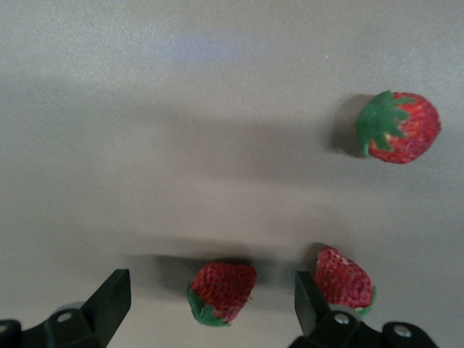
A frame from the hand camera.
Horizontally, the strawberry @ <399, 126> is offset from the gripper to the right.
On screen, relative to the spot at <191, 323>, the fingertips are higher.
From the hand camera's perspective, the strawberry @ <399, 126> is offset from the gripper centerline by 8.5 cm up.
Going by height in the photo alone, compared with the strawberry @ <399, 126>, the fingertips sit lower.
